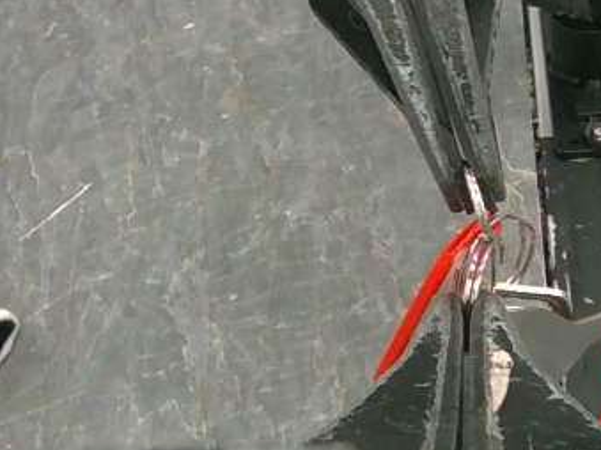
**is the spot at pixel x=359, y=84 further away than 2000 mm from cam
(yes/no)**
no

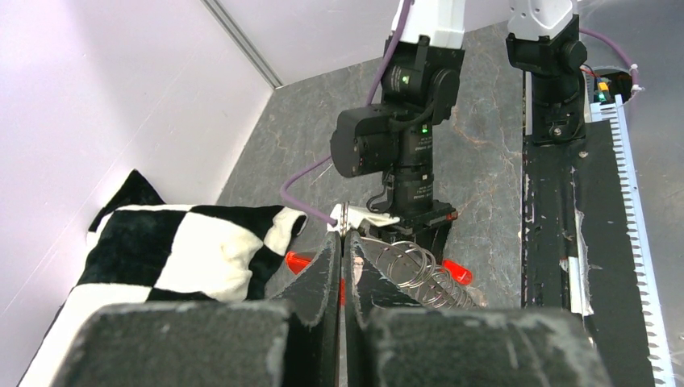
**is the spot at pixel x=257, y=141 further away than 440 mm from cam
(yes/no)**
yes

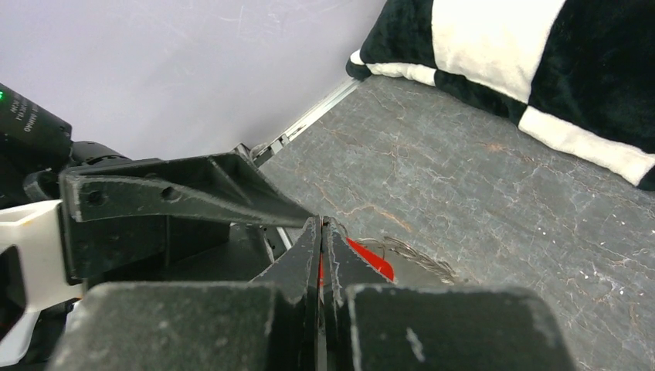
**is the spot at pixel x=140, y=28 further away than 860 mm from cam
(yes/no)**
no

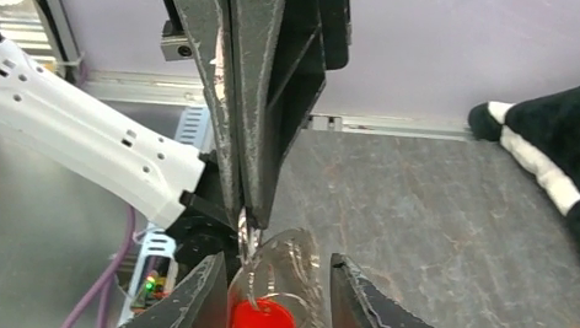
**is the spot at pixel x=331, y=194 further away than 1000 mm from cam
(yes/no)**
no

